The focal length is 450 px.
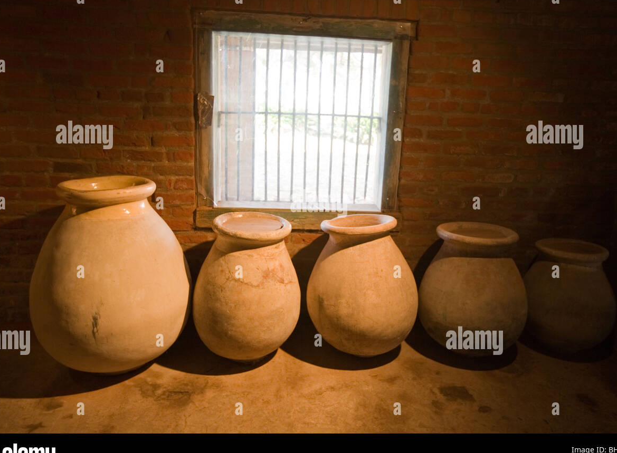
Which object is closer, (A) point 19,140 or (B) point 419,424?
(B) point 419,424

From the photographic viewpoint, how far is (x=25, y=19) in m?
2.90

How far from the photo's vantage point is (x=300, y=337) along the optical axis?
131 inches

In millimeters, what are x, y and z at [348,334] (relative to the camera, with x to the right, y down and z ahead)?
(250, 684, 2834)

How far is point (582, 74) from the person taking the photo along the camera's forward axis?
3237 mm

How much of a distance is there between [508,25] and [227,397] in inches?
121

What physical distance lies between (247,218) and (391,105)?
4.29 feet

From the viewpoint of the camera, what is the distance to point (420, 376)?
112 inches

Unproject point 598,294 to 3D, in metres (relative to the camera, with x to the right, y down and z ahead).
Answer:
(1.92, 0.45, 2.94)

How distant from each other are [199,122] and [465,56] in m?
1.92

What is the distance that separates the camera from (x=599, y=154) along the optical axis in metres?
3.36

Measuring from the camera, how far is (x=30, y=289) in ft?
8.57

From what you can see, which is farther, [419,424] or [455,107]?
[455,107]

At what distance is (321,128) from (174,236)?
136 cm

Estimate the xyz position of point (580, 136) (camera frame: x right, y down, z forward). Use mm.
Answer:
(2040, -677, 3334)

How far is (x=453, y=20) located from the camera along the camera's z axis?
310cm

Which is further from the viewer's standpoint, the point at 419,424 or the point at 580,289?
the point at 580,289

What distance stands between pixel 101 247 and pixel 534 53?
10.3 ft

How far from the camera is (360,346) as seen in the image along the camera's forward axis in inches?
113

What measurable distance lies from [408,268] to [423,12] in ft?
5.76

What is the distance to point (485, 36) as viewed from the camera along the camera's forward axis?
10.3 ft
